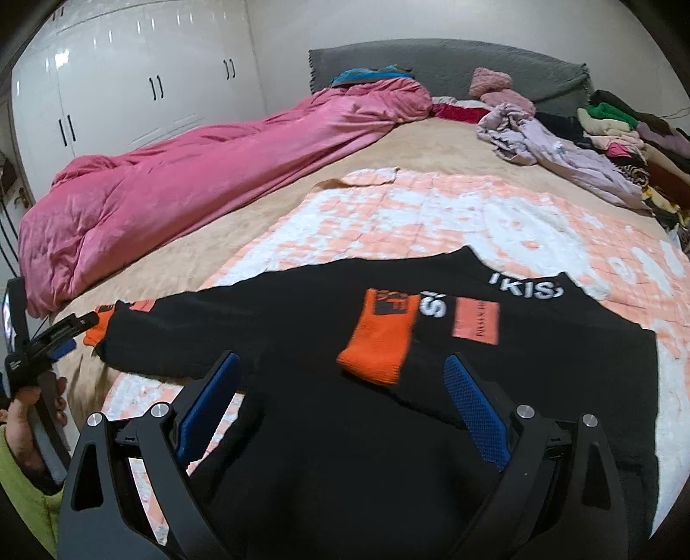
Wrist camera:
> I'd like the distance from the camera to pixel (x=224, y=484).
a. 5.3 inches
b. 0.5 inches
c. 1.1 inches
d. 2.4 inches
a.
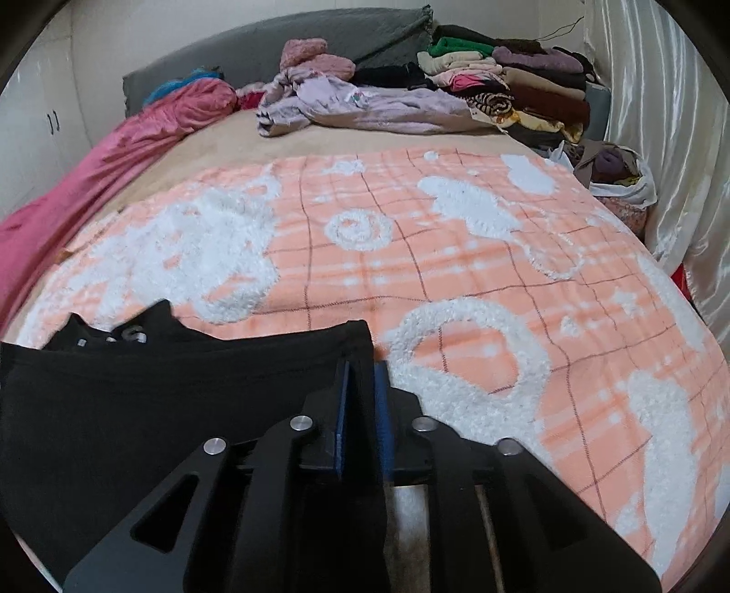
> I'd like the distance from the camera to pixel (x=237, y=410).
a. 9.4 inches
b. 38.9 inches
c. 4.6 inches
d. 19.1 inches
c.
